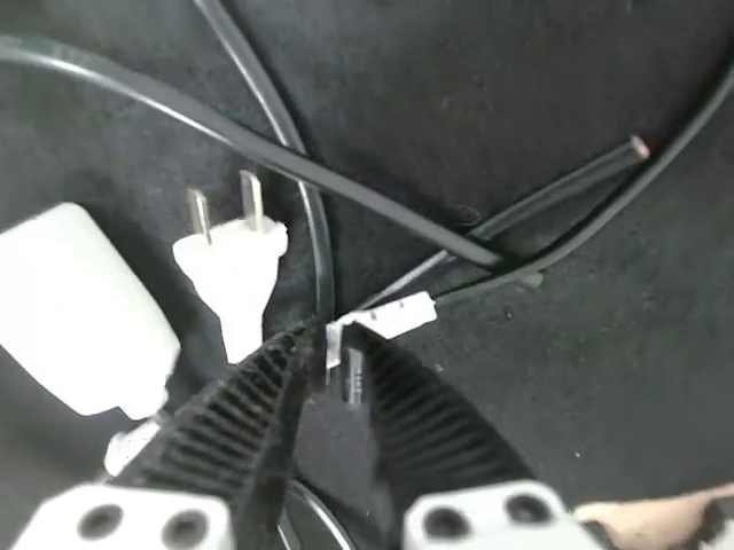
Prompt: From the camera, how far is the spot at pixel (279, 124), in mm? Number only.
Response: 109

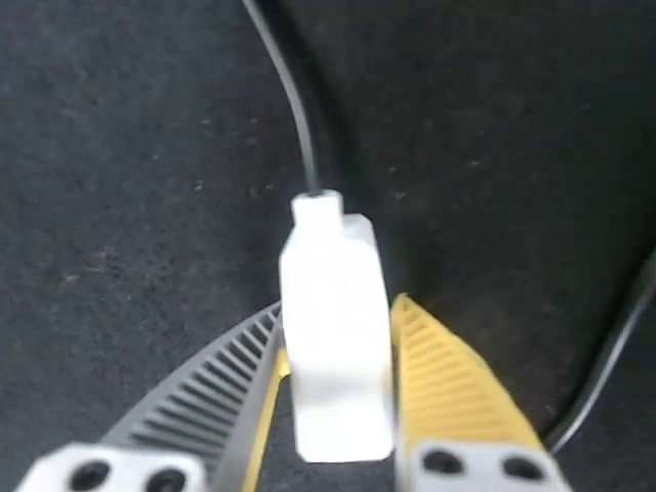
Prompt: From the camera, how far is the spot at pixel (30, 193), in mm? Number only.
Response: 112

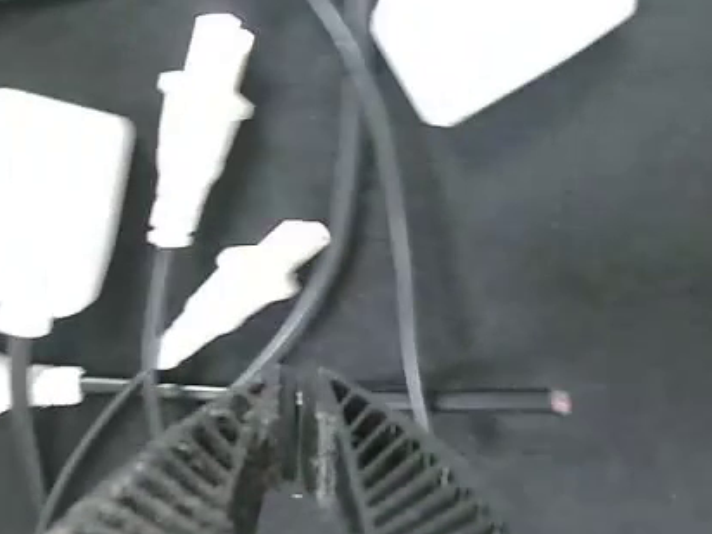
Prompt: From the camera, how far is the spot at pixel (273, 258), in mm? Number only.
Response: 183

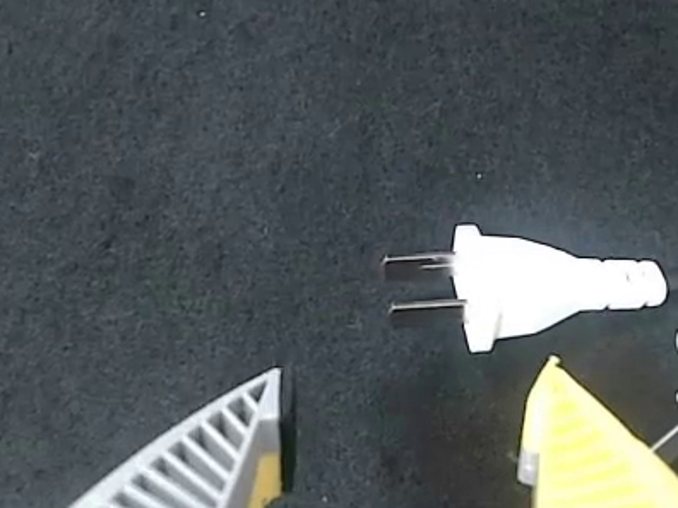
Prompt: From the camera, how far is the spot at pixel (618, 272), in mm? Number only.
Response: 149

